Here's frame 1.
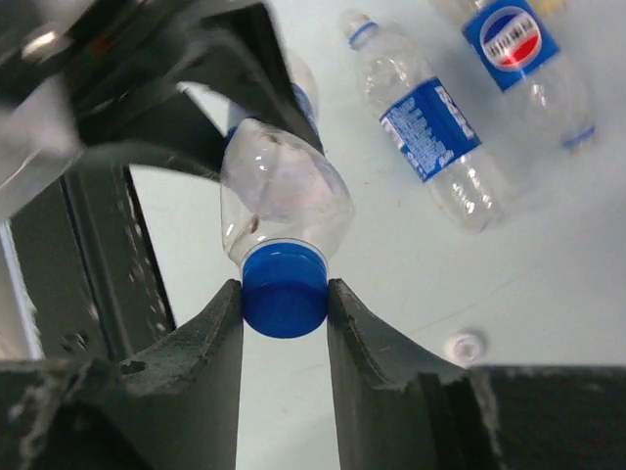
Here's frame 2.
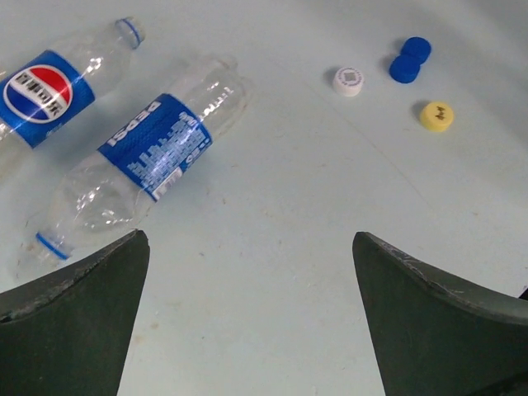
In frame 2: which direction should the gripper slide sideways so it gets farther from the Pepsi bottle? right
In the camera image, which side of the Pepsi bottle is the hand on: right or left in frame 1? left
